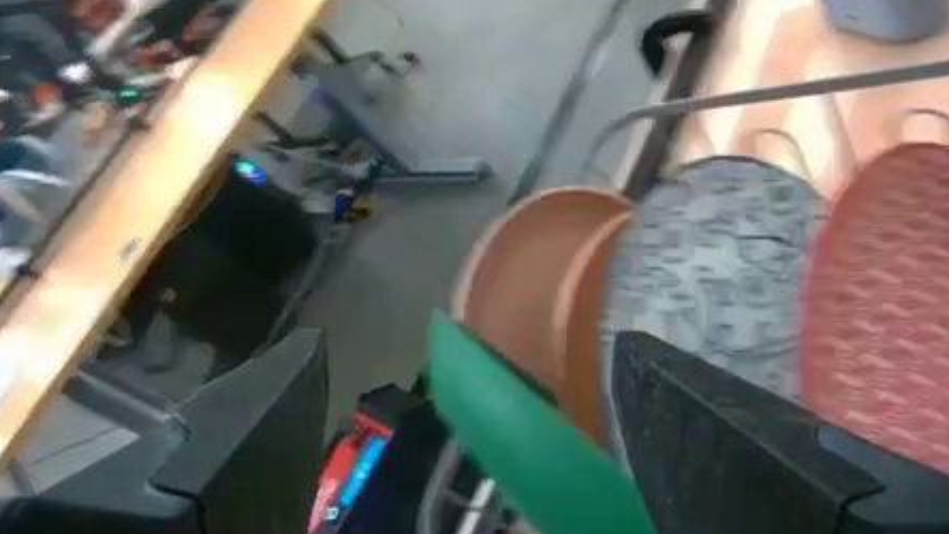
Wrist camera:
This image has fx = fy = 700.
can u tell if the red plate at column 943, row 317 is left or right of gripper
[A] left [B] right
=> [B]
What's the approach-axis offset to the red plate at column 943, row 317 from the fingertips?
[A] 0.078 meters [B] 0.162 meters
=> [B]
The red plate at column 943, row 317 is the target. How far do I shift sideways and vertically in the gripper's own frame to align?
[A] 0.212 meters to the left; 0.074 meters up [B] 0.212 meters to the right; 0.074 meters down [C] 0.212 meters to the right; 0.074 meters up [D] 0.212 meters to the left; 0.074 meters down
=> [B]
